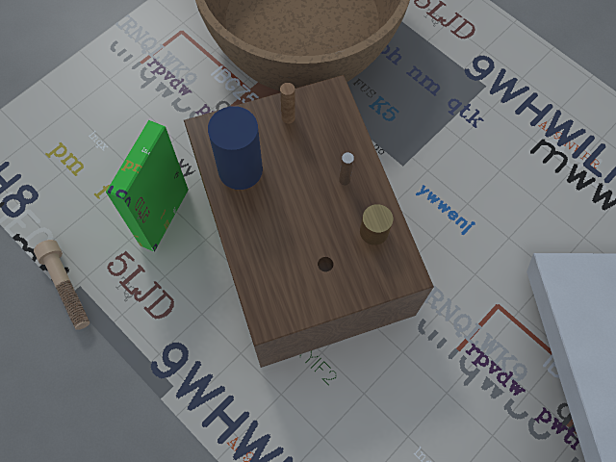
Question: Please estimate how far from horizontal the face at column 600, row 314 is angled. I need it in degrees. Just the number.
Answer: 22

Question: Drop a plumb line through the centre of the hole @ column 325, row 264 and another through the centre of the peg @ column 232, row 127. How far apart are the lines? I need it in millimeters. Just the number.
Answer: 62

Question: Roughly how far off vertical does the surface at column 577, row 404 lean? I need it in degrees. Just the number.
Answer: 0

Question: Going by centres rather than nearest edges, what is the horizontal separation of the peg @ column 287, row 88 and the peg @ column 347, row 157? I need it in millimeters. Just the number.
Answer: 43

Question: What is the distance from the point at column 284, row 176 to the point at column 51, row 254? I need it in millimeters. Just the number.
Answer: 130

